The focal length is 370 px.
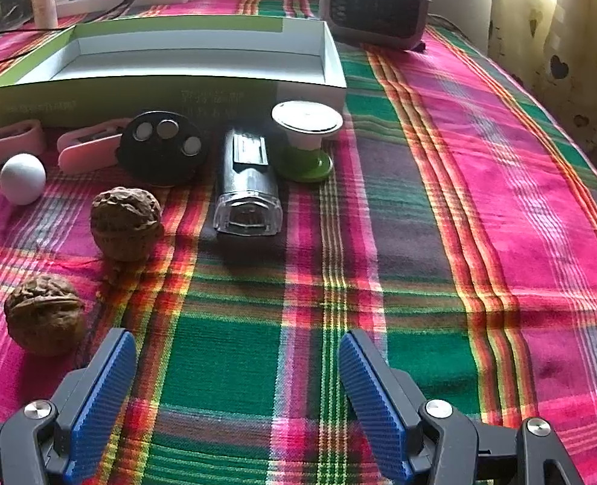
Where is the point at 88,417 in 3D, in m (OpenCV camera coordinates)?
(-0.045, 0.040, 0.066)

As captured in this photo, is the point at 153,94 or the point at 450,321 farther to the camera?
the point at 153,94

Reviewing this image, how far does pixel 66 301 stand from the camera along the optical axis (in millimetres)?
102

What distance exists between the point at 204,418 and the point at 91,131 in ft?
0.528

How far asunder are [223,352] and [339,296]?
0.161ft

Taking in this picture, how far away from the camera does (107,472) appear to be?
86mm

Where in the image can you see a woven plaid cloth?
(447, 222)

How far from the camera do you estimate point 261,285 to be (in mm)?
141

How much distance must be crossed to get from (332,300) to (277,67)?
217mm

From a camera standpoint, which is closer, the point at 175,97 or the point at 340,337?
the point at 340,337

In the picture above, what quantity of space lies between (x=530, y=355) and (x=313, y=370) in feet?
0.316

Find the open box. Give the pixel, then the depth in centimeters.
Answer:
[140, 93], 18.8 centimeters

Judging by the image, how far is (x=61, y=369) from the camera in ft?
0.342

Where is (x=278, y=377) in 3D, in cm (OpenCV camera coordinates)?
(-0.6, 4.5, 11.7)

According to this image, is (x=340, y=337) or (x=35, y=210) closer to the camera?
(x=340, y=337)

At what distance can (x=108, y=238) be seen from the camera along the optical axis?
0.421ft

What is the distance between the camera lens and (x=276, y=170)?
0.606 ft

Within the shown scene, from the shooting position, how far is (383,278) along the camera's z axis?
0.496 feet

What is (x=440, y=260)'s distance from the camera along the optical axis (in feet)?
0.530
